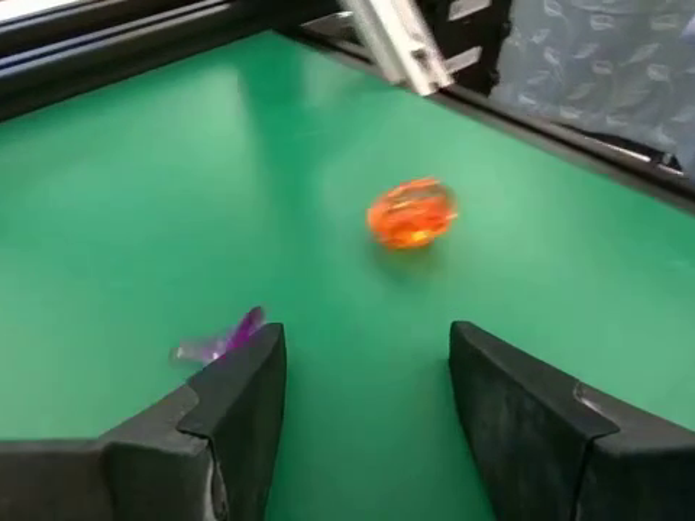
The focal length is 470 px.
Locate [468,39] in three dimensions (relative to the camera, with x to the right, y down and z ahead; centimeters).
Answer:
(9.5, -17.4, 37.5)

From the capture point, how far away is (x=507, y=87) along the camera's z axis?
5.460 feet

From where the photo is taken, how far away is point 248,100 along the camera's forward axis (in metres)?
0.208

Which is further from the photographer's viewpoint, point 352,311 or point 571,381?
point 352,311

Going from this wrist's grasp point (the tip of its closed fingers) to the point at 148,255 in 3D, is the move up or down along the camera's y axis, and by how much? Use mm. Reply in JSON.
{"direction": "up", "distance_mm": 22}

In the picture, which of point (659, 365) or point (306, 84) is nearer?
point (659, 365)

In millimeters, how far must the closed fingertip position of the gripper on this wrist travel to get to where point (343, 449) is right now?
23

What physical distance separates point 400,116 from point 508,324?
10.9 cm

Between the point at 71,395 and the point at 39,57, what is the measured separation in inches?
7.08

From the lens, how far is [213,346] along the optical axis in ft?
0.381

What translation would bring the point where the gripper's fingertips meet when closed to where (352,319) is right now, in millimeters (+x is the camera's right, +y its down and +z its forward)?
(-3, -5, 13)

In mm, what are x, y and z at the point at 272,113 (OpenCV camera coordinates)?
(-32, -63, 199)

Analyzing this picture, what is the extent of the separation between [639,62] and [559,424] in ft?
5.303

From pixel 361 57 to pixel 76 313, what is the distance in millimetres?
183

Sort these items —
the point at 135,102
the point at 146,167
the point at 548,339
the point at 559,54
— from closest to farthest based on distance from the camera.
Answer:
the point at 548,339 < the point at 146,167 < the point at 135,102 < the point at 559,54

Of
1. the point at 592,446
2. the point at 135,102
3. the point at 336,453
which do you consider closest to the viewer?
the point at 592,446

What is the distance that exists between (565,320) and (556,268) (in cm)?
1.9

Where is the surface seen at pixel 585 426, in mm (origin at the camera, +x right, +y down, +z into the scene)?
(31, 22, 62)

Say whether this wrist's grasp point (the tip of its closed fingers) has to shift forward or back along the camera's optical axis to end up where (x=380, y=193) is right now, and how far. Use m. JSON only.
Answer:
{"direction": "forward", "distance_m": 0.051}

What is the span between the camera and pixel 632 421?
2.49 inches

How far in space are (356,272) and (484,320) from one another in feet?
0.121

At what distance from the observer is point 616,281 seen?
13.4 centimetres

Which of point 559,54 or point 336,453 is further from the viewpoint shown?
point 559,54

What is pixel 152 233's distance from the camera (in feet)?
0.480

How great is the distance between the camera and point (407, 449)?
0.324 feet

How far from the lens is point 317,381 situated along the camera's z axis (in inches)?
4.32

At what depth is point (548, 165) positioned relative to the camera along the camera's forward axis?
0.173 m
